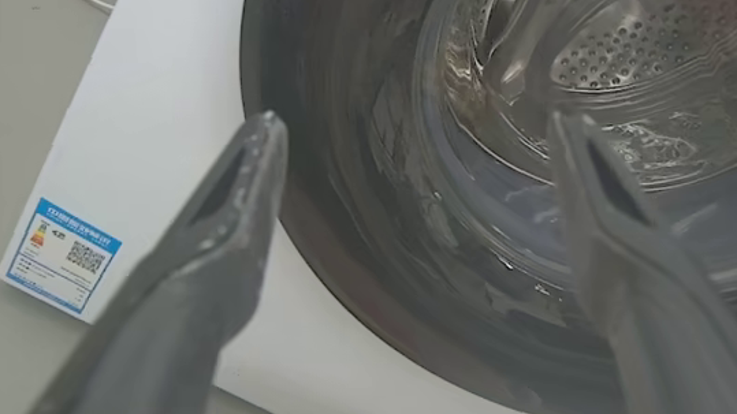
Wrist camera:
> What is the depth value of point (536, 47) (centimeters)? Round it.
About 45 cm
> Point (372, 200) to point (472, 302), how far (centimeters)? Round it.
About 11 cm
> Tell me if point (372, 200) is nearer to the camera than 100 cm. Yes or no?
Yes
